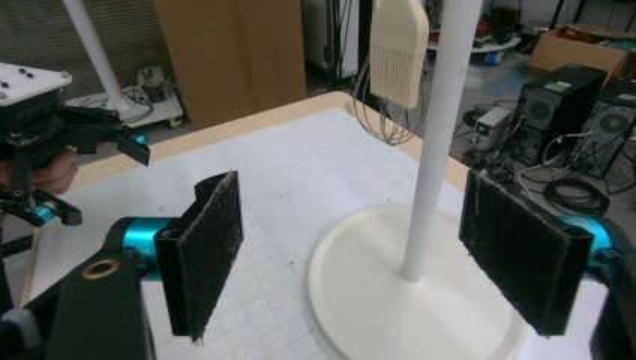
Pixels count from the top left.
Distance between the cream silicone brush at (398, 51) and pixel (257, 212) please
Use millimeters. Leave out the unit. 310
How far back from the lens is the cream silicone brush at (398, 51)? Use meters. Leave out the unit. 0.162
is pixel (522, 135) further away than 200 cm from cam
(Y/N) N
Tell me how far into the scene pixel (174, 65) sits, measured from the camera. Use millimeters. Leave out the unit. 1683
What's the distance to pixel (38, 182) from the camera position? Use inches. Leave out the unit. 12.4
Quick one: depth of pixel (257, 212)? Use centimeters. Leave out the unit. 42.7
